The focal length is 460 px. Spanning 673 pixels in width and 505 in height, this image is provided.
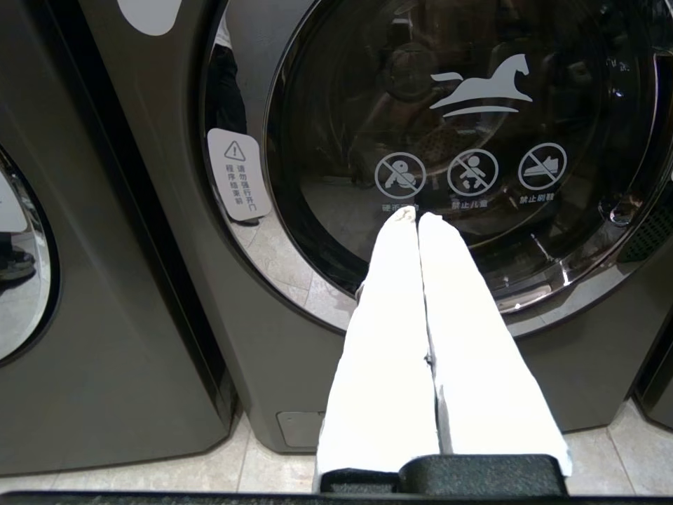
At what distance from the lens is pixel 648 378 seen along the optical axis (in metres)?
0.76

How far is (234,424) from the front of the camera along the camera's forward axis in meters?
0.89

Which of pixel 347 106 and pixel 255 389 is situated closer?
pixel 347 106

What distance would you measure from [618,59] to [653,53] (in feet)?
0.10

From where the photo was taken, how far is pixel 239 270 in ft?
1.79

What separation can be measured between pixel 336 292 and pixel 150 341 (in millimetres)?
288

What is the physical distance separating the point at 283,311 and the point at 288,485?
394 mm

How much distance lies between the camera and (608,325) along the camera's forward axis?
606 mm

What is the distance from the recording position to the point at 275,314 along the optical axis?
1.932ft

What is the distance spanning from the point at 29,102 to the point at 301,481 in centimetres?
67.9

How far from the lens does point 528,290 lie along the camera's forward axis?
55.7 centimetres

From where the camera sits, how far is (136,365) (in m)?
0.68

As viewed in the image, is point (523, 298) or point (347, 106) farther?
point (523, 298)

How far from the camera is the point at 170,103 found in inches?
16.85

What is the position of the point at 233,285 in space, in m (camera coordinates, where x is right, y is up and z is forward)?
(-0.123, -0.040, 0.565)

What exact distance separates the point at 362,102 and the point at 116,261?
0.35m

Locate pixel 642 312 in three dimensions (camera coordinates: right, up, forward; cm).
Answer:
(42.1, -8.2, 59.4)

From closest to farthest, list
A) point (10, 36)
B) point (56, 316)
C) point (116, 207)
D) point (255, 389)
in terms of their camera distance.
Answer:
point (10, 36), point (116, 207), point (56, 316), point (255, 389)

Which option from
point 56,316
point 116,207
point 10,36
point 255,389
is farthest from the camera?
point 255,389

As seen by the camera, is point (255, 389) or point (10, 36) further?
point (255, 389)

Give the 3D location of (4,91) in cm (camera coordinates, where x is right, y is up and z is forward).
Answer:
(-29.8, 14.5, 44.1)

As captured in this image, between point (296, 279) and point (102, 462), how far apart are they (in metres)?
0.58

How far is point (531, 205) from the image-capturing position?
0.49 m
